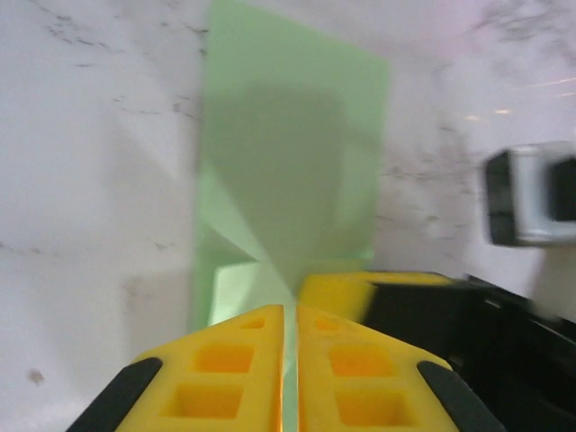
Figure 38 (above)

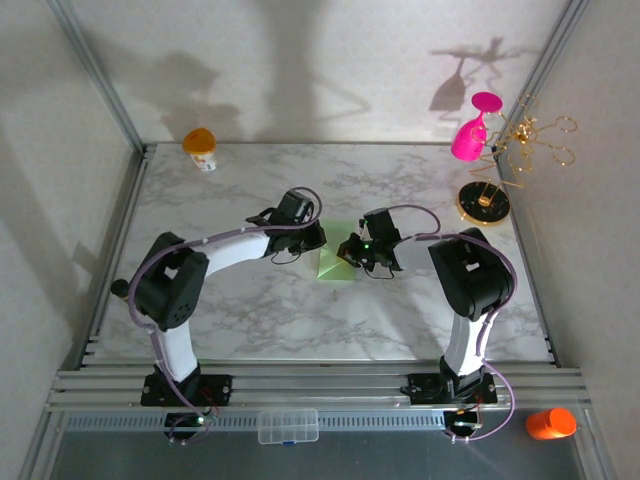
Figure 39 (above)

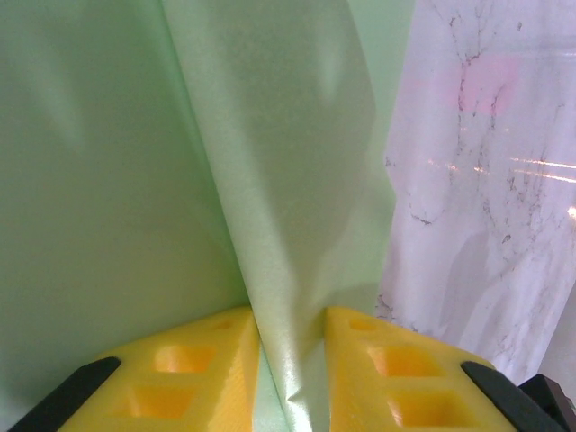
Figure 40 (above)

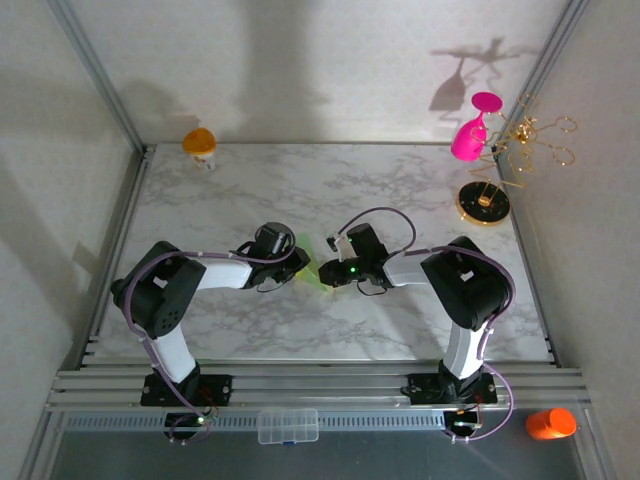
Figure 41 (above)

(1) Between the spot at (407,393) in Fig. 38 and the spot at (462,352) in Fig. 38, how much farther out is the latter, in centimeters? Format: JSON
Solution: {"value_cm": 7.6}
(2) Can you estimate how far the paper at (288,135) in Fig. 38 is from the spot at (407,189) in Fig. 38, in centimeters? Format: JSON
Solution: {"value_cm": 8.4}
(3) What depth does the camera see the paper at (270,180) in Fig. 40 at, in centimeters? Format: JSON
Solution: {"value_cm": 7.8}
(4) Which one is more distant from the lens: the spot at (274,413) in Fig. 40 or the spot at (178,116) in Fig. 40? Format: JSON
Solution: {"value": "spot at (274,413) in Fig. 40"}
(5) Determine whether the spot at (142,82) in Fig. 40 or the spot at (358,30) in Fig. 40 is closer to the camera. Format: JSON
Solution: {"value": "spot at (142,82) in Fig. 40"}
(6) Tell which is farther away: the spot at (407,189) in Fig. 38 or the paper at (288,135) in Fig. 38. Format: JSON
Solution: {"value": "spot at (407,189) in Fig. 38"}
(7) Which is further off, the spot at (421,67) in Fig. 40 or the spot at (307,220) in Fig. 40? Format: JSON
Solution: {"value": "spot at (421,67) in Fig. 40"}
